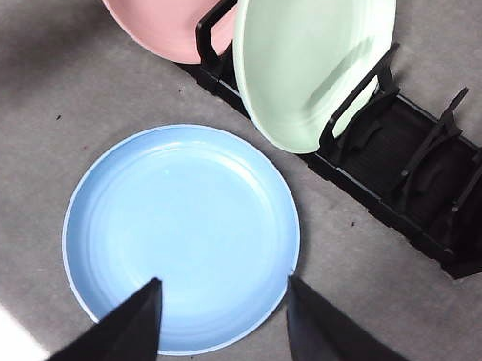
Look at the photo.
(1) Within 4cm, is the end effector aimed at the blue plate seen at (182, 206)?
a) Yes
b) No
Solution: b)
(2) what sideways move puts the gripper in line with the rack seen at (447, 191)?
a) right: 20.5cm
b) left: 20.5cm
Solution: a)
(3) teleop check: sideways distance from claw to the pale green plate seen at (315, 20)?
a) right: 8.0cm
b) left: 8.0cm
Solution: a)
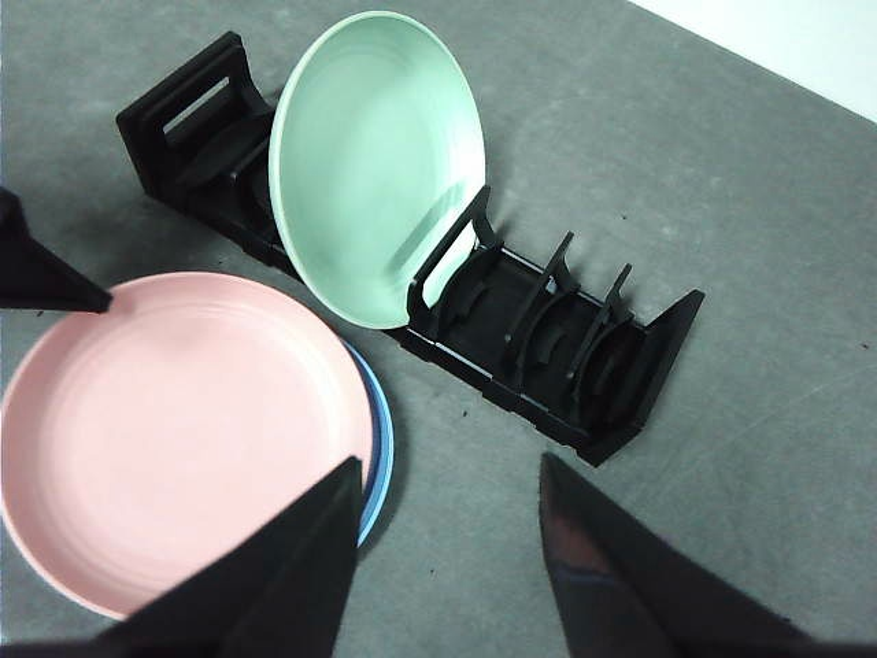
(4) what sideways move puts the gripper in line with the green plate seen at (376, 154)?
a) left: 5.0cm
b) right: 5.0cm
Solution: a)
(5) teleop check: sideways distance from claw to the blue plate seen at (381, 448)?
a) right: 4.4cm
b) left: 4.4cm
Solution: b)
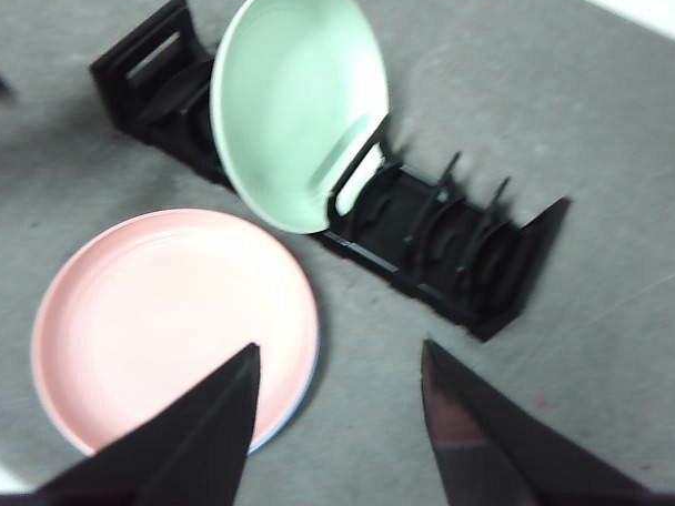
(6) what sideways move puts the gripper in line with the pink plate seen at (171, 290)?
a) right: 14.1cm
b) left: 14.1cm
Solution: b)
(7) teleop check: sideways distance from claw to the green plate seen at (300, 83)?
a) right: 3.3cm
b) left: 3.3cm
Solution: b)
